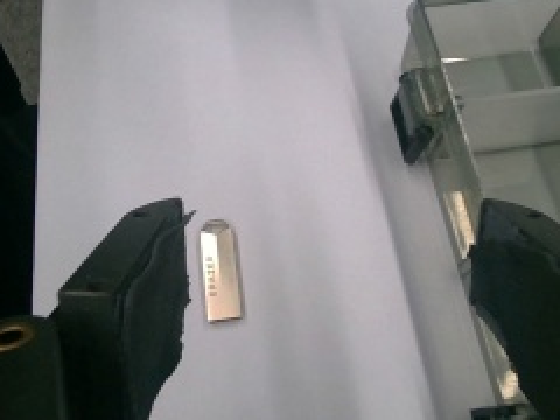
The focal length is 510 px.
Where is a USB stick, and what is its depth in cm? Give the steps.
Pixel: (222, 271)
Opposite edges: (216, 220), (225, 319)
Apparent span = √((225 − 216)² + (319 − 220)²) = 99 px
Actual span ≈ 3.8 cm
Distance from the camera = focal length × actual span ÷ apparent span = 510 × 3.8 ÷ 99 = 19.6 cm
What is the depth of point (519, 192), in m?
0.20
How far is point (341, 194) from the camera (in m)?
0.20
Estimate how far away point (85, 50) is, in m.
0.23
